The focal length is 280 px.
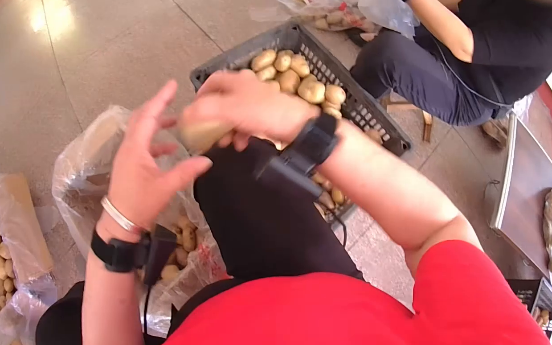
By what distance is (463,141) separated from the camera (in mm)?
981

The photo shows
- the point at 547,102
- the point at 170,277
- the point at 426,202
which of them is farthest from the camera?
the point at 547,102

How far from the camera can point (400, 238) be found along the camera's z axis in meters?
0.283

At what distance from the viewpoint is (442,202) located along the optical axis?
26.5 centimetres

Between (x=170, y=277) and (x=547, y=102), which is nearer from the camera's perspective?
(x=170, y=277)

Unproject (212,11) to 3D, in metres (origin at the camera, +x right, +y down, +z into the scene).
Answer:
(-0.283, -0.670, 0.985)

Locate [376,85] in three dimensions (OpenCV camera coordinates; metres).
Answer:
(0.236, -0.212, 0.603)

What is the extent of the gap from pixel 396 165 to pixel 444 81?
512 mm

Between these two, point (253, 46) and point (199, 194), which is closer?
point (199, 194)

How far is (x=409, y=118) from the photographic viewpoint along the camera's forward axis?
0.974m

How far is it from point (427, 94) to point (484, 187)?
702 mm

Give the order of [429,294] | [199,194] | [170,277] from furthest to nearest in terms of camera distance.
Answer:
[170,277] > [199,194] > [429,294]

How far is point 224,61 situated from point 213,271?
48.9cm

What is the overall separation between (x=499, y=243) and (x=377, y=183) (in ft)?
3.527

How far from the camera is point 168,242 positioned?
0.281 metres

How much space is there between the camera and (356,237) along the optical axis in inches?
32.88

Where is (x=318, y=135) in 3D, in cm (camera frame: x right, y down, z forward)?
(3.8, -3.4, 24.8)

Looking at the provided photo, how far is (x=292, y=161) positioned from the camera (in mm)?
273

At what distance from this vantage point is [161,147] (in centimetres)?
32.3

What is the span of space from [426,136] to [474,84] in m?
0.389

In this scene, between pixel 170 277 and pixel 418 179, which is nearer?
pixel 418 179

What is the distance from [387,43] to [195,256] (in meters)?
0.616

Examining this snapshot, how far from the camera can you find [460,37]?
0.443 metres
